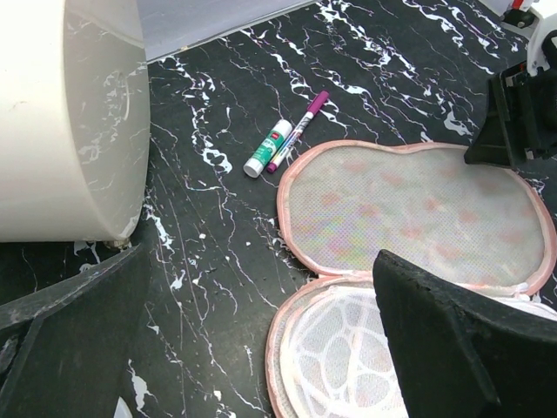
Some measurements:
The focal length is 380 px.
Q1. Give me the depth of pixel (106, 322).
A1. approximately 10.8 cm

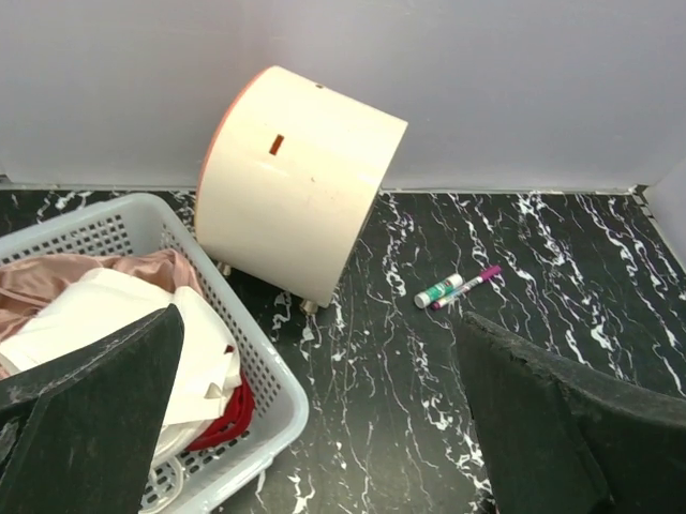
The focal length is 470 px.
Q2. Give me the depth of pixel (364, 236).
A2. approximately 72.0 cm

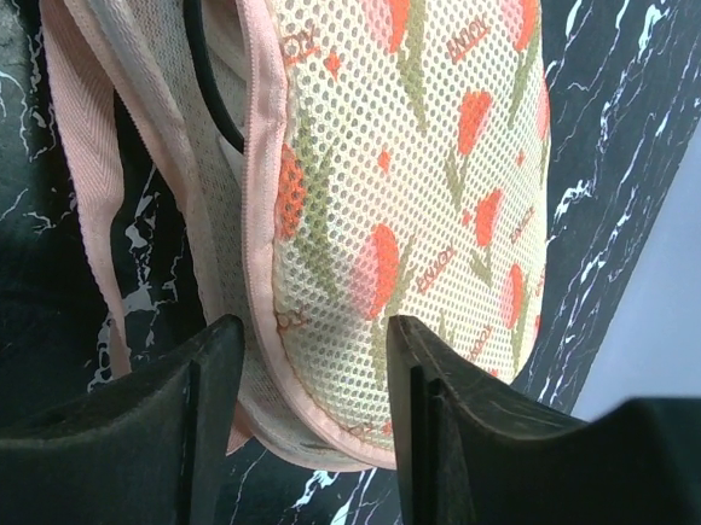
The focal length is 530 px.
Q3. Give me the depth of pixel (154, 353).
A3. approximately 16.7 cm

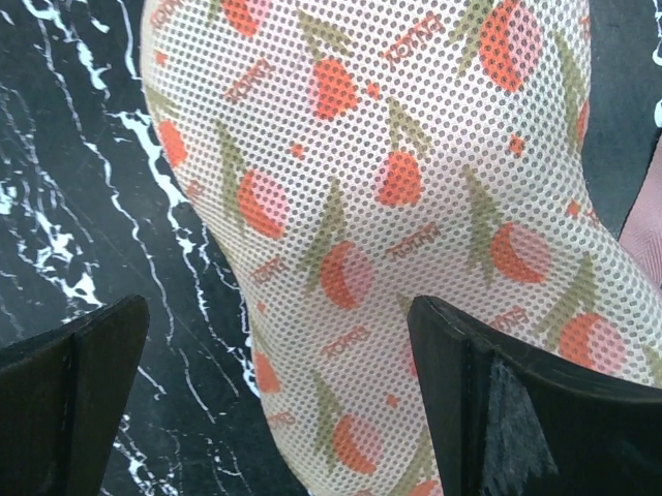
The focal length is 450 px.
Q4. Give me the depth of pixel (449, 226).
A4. approximately 17.4 cm

